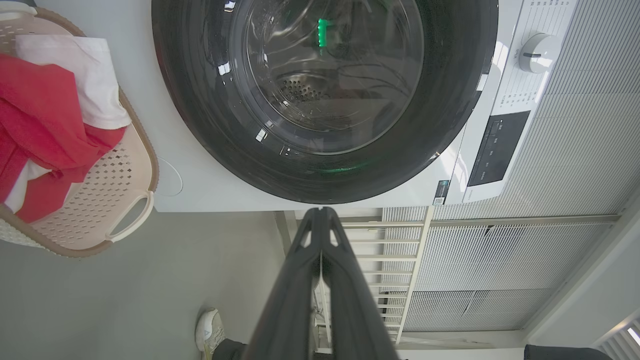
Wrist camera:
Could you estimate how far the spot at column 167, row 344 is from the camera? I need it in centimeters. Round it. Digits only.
73
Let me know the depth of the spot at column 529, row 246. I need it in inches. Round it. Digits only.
68
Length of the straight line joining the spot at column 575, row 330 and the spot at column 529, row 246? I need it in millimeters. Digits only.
866
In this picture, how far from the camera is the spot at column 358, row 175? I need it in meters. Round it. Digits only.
0.49
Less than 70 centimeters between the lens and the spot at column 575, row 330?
No.
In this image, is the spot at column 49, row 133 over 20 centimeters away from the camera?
Yes.
